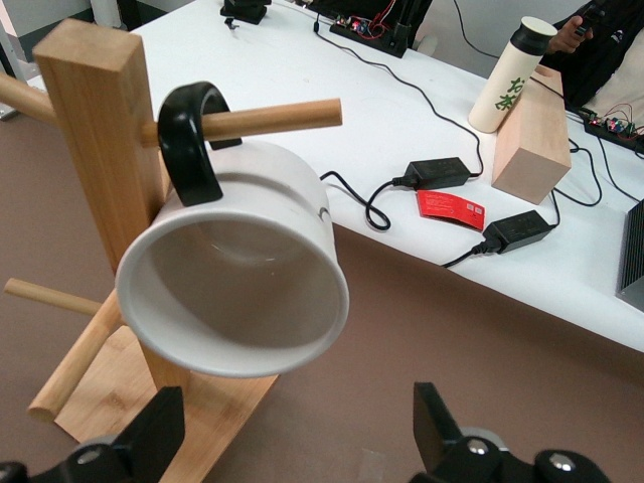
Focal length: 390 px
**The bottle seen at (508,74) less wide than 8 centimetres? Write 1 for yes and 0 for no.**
1

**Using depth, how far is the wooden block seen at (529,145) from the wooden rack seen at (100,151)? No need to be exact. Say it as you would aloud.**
sixty-nine centimetres

